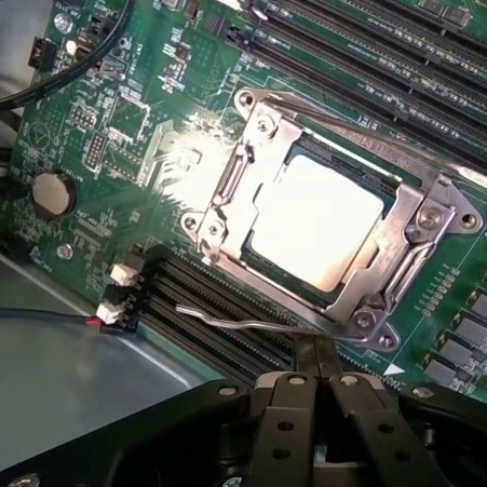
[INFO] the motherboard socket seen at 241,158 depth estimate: 0.163 m
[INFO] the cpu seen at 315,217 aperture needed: 0.043 m
